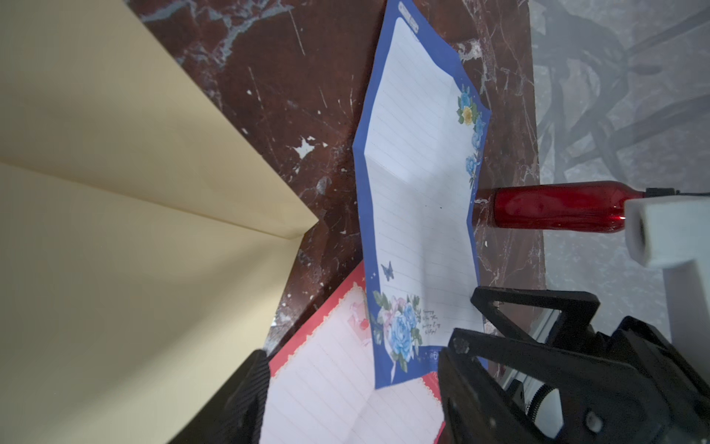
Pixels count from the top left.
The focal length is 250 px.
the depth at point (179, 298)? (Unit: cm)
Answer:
11.0 centimetres
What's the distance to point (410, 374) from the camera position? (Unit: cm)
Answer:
16.3 centimetres
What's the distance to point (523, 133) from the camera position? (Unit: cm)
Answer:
35.4 centimetres
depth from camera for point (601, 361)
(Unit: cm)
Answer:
11.2 centimetres
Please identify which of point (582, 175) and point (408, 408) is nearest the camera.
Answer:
point (408, 408)
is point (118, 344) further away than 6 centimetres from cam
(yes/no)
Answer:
yes
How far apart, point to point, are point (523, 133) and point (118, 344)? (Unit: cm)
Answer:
45.1 centimetres
